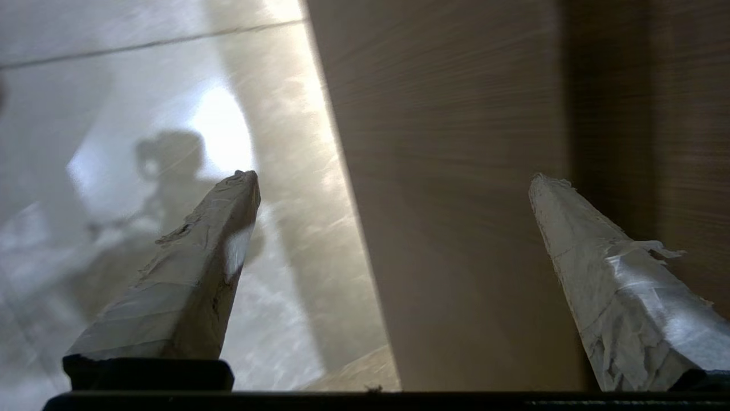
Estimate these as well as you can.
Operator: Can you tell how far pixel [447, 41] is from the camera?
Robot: 17.8 cm.
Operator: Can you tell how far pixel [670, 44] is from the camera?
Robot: 10.2 cm.
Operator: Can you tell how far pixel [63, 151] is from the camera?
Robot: 45.3 cm.
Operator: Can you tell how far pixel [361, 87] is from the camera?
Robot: 26.8 cm.
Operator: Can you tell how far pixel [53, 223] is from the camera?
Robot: 46.1 cm.
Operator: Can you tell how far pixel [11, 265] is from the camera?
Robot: 45.3 cm.
